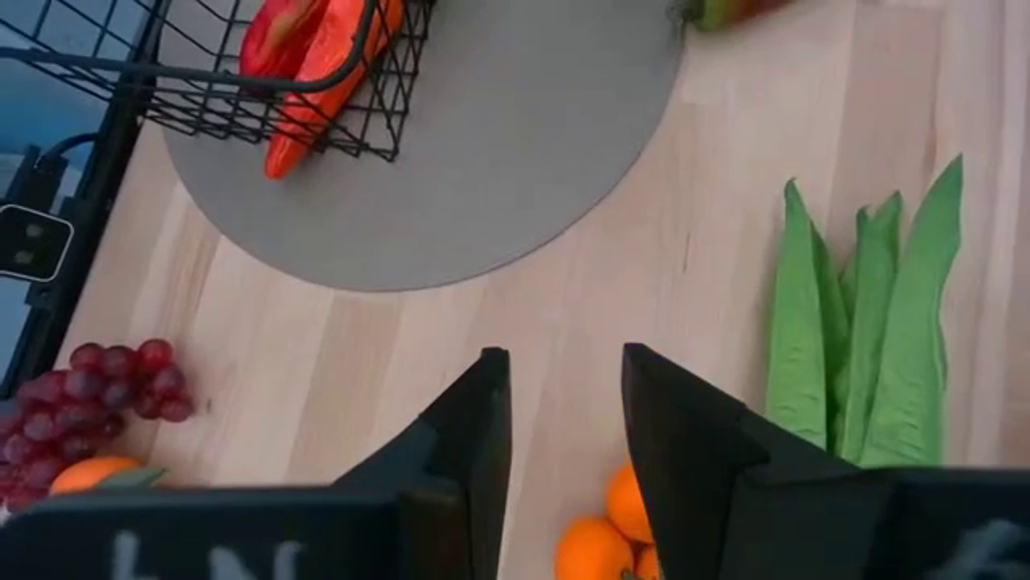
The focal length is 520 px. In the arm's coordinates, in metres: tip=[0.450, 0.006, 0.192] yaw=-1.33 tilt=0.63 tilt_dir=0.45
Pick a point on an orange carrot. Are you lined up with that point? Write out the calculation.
Orange carrot: pixel (333, 39)
Where the gripper would land if lowered vertically: (582, 409)
Error right in the picture ≈ -0.147 m
Error up in the picture ≈ 0.223 m
Picture right, in the arm's axes = (cos(yaw), sin(yaw)) = (cos(-1.33), sin(-1.33)) = (0.238, -0.971)
Picture up, in the arm's axes = (-sin(yaw), cos(yaw)) = (0.971, 0.238)
Move = error right * picture right + error up * picture up = -0.147 * (0.238, -0.971) + 0.223 * (0.971, 0.238) = (0.182, 0.196) m
Goal = tip + move = (0.450, 0.006) + (0.182, 0.196) = (0.632, 0.202) m
Length of the move = sqrt(0.182^2 + 0.196^2) = 0.267 m
Lined up (within 0.02 m)? 0.267 >= 0.02, so no
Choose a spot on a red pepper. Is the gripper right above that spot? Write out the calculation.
Red pepper: pixel (284, 26)
Where the gripper would land if lowered vertically: (582, 409)
Error right in the picture ≈ -0.184 m
Error up in the picture ≈ 0.240 m
Picture right, in the arm's axes = (cos(yaw), sin(yaw)) = (cos(-1.33), sin(-1.33)) = (0.238, -0.971)
Picture up, in the arm's axes = (-sin(yaw), cos(yaw)) = (0.971, 0.238)
Move = error right * picture right + error up * picture up = -0.184 * (0.238, -0.971) + 0.240 * (0.971, 0.238) = (0.189, 0.236) m
Goal = tip + move = (0.450, 0.006) + (0.189, 0.236) = (0.639, 0.242) m
Length of the move = sqrt(0.189^2 + 0.236^2) = 0.302 m
Lined up (within 0.02 m)? 0.302 >= 0.02, so no
